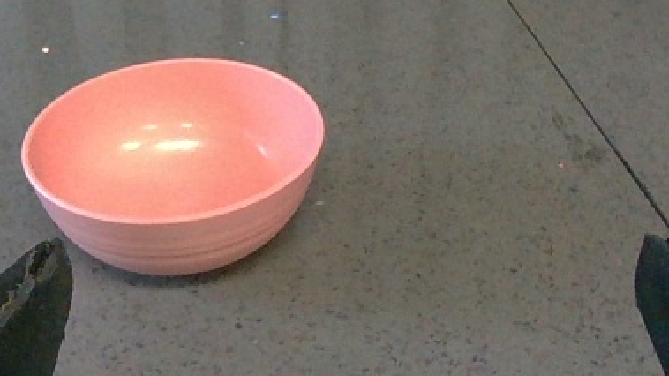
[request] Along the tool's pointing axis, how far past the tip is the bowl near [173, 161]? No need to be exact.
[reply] 10 inches
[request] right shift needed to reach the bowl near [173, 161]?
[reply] nope
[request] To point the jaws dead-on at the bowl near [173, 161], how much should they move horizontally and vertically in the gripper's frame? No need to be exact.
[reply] left: 3 inches, then down: 6 inches
